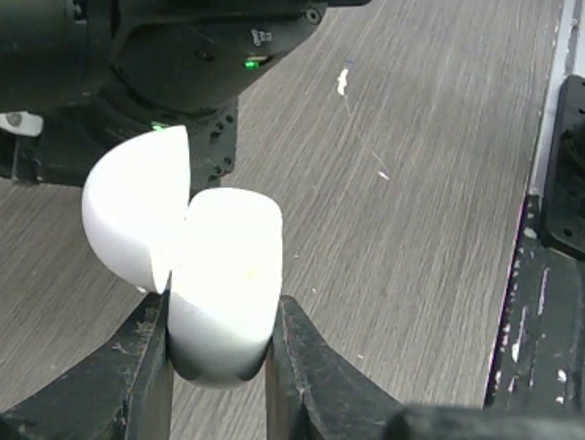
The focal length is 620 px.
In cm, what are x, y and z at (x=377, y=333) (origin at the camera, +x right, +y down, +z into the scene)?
(4.6, 6.3, 34.6)

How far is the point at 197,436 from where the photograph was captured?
28.1cm

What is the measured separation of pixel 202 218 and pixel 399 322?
0.253 meters

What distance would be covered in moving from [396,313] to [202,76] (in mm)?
218

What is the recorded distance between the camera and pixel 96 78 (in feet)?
0.524

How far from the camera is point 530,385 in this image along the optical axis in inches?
13.96

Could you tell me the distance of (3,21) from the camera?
13.5 cm

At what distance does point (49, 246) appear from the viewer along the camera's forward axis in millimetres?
316

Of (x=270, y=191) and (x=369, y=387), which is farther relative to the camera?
(x=270, y=191)

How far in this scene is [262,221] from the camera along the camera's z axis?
12.5 cm

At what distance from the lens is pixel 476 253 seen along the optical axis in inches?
15.94

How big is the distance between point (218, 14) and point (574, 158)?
376 mm

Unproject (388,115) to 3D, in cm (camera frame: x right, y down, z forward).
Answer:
(6.9, -7.6, 46.2)

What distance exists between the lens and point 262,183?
386mm

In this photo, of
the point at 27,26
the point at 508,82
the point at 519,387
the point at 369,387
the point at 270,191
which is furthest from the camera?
the point at 508,82

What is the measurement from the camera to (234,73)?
18.1cm

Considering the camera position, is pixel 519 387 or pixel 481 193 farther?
pixel 481 193

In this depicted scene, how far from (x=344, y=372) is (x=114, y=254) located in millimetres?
45

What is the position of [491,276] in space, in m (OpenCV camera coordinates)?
(0.122, 0.035, 0.396)

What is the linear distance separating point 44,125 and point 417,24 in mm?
400

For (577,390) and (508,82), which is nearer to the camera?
(577,390)

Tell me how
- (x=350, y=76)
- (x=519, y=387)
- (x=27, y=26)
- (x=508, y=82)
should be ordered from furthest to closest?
(x=508, y=82), (x=350, y=76), (x=519, y=387), (x=27, y=26)

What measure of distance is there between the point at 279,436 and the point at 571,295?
0.357 metres
